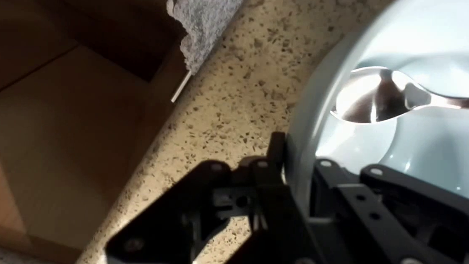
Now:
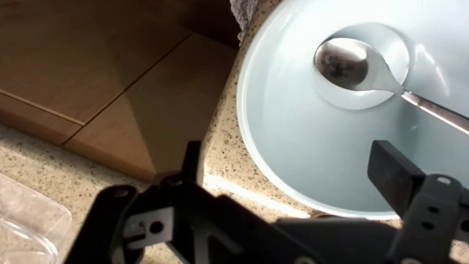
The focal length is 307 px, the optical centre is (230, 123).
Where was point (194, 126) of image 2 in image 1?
[83, 159]
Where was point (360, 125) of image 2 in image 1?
hidden
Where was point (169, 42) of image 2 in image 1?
[49, 51]
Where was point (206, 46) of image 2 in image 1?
[96, 64]
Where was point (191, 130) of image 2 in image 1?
[80, 165]
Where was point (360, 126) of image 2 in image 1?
hidden
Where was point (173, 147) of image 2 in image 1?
[53, 189]
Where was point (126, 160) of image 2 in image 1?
out of view
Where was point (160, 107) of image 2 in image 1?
[34, 131]
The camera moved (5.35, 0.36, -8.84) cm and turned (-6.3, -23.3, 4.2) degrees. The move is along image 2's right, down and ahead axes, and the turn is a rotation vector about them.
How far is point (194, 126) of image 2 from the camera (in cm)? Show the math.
Same point in image 1: (83, 159)
Lens distortion: small
Without the rotation = (83, 159) rotated by (6.3, 23.3, -4.2) degrees = (220, 128)
Parallax in x = 220 - 194 = 26 px
Pixels from centre = 220 - 230 = -10 px
Depth = (focal length · move right - pixels from centre · move ahead) / parallax = (307 · 5.35 - (-10) · (-8.84)) / 26 = (1642.45 - 88.4) / 26 = 1554.05 / 26 = 59.8 cm
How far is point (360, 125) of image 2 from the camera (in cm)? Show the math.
Same point in image 1: hidden, so can't triangulate
Depth by eye ≈ 28.3 cm
